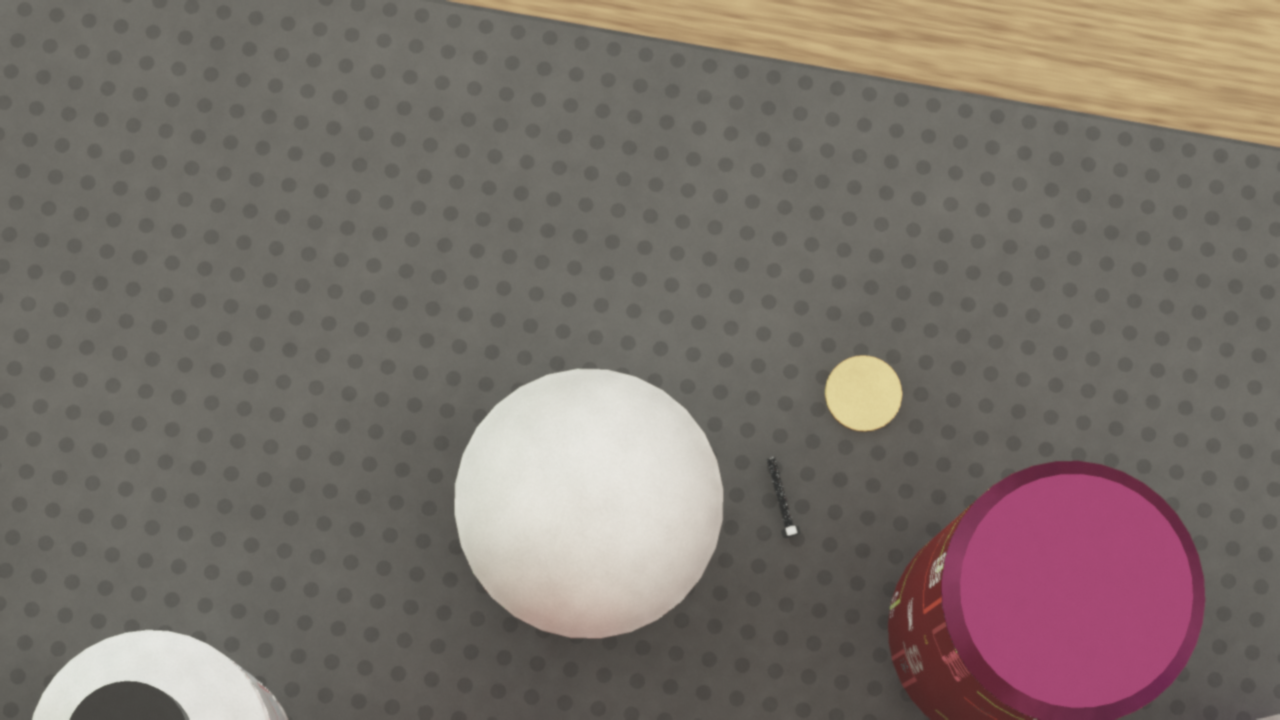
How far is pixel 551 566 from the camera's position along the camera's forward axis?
0.781m

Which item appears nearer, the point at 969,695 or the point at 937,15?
the point at 969,695

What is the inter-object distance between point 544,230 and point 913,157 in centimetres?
11.2

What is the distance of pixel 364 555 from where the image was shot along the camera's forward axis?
0.846m

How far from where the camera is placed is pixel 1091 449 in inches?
33.79

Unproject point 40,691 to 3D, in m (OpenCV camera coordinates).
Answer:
(-0.170, 0.094, 0.835)

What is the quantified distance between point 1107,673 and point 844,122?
217mm

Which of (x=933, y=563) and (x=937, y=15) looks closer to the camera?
(x=933, y=563)

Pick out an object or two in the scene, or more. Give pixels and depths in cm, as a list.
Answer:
- bolt [782, 501]: 84.9 cm
- ball [588, 503]: 77.6 cm

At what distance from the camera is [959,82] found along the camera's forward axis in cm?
182.4

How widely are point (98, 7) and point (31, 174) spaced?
2.13 inches

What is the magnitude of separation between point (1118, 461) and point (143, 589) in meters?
0.284

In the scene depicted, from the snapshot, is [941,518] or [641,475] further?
[941,518]

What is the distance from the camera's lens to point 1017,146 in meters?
0.874

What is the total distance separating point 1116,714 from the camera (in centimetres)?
72.6

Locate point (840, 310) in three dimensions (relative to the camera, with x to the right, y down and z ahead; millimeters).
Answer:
(59, -15, 863)

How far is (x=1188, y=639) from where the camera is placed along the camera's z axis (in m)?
0.728

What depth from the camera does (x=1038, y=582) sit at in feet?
2.388
